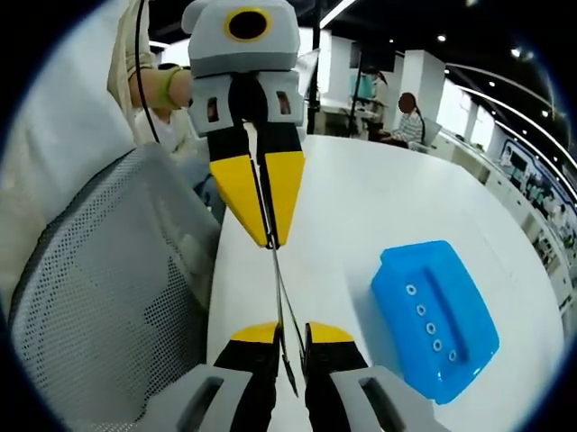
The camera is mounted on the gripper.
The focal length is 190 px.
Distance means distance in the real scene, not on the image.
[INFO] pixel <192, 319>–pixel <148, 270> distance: 0.072 meters
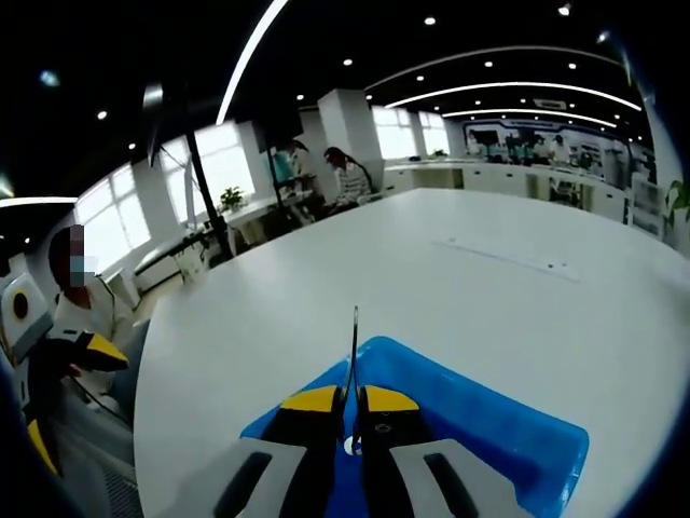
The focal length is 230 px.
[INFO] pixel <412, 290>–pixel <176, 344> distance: 0.375 meters
